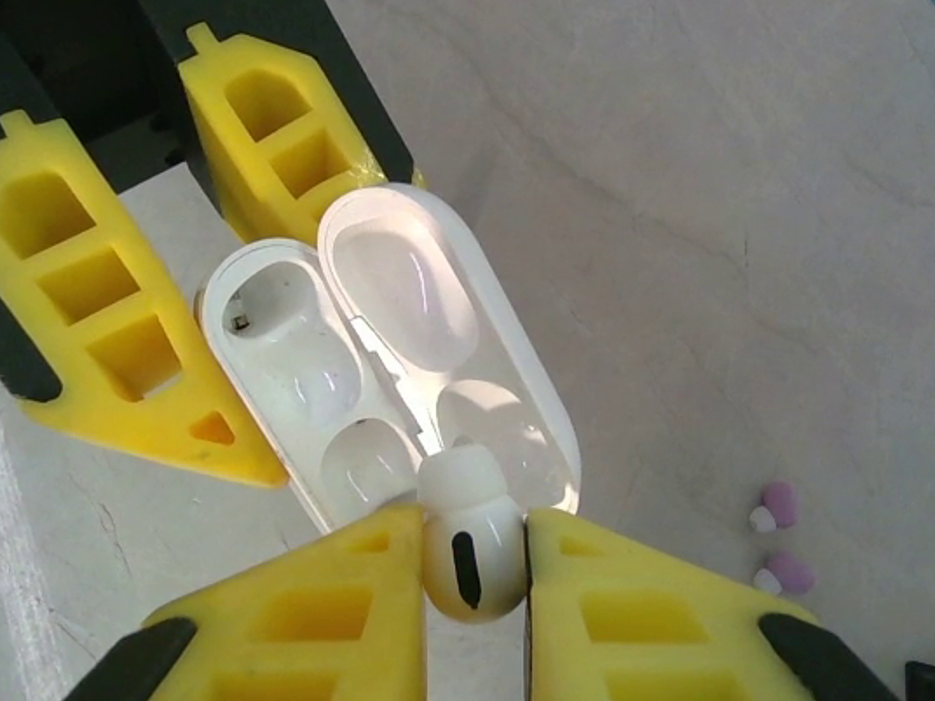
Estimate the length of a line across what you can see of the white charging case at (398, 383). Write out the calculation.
True span ≈ 4.0 cm
Opposite edges: (276, 447), (519, 321)
Span in pixels = √((519 - 276)² + (447 - 321)²) = 274 px
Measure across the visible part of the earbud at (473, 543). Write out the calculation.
True span ≈ 2.1 cm
Opposite edges: (468, 445), (477, 621)
Span in pixels = √((477 - 468)² + (621 - 445)²) = 176 px
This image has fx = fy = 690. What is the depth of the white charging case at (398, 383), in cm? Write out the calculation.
Depth = focal length · true span / span in pixels = 690 · 4.0 / 274 = 10.1 cm
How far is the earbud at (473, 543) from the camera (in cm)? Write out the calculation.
Depth = focal length · true span / span in pixels = 690 · 2.1 / 176 = 8.2 cm
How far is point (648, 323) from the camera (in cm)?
36.8
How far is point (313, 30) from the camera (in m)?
0.11
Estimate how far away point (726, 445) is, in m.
0.35
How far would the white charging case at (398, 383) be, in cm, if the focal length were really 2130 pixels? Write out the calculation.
Depth = focal length · true span / span in pixels = 2130 · 4.0 / 274 = 31.1 cm
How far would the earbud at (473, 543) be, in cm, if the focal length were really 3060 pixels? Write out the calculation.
Depth = focal length · true span / span in pixels = 3060 · 2.1 / 176 = 36.5 cm
